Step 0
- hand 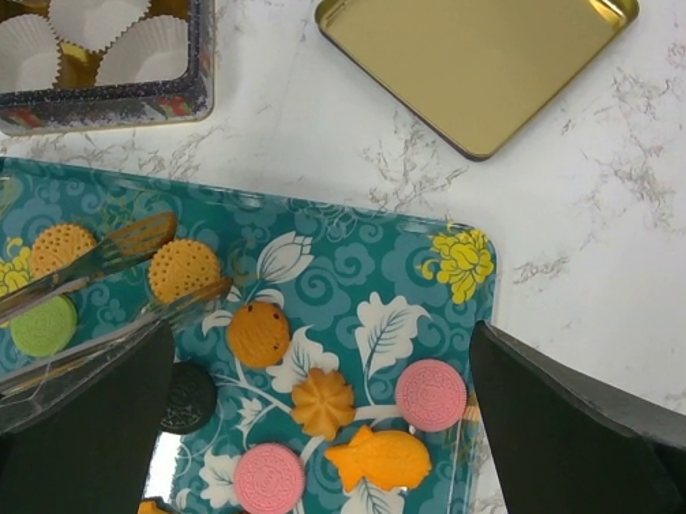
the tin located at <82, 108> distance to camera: 37 centimetres.
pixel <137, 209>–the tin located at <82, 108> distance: 8 centimetres.
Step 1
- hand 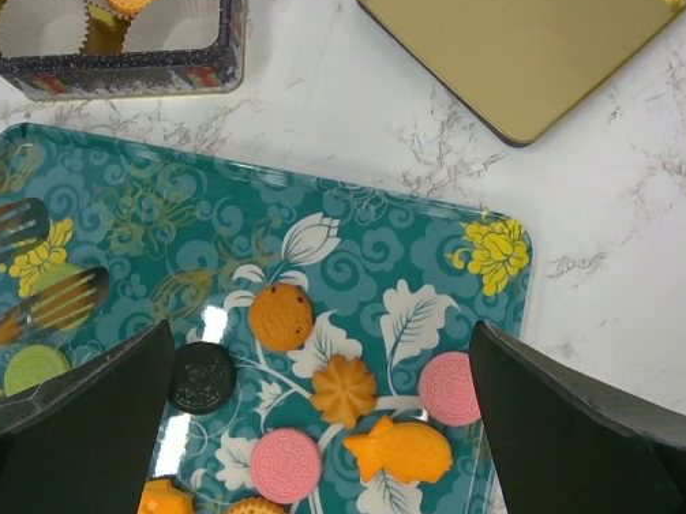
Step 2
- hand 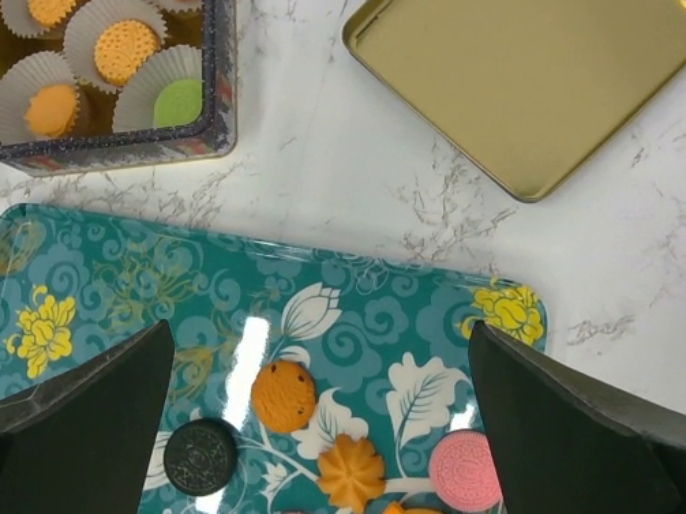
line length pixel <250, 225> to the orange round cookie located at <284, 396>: 11 centimetres.
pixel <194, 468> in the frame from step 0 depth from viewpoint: 34 centimetres.
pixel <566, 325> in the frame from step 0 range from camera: 35 centimetres.
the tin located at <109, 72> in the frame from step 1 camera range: 35 centimetres.
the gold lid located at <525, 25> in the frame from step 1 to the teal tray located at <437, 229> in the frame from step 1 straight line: 16 centimetres.
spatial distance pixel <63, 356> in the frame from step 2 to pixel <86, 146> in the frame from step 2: 14 centimetres.
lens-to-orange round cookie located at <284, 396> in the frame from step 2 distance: 32 centimetres.
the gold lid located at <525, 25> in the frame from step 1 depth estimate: 38 centimetres.
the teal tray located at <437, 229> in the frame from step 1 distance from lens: 35 centimetres.
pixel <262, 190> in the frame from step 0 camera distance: 38 centimetres.
